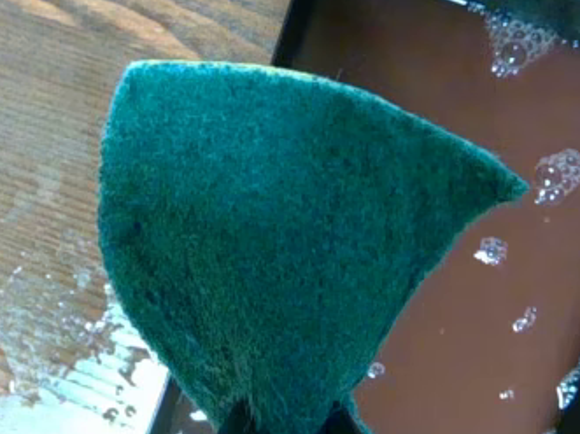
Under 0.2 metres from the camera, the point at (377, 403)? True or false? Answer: False
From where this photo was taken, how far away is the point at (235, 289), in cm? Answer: In camera coordinates, the point at (235, 289) has a depth of 8.9 centimetres.
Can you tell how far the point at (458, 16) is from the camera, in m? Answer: In camera coordinates, the point at (458, 16) has a depth of 0.259 metres.
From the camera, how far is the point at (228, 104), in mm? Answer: The z-distance from the camera to the point at (228, 104) is 93 millimetres.
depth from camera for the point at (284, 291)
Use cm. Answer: Seen from the camera, the point at (284, 291) lies at a depth of 8.6 centimetres.
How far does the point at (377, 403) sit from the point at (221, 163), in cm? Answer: The distance separating the point at (221, 163) and the point at (377, 403) is roughly 21.1 centimetres.
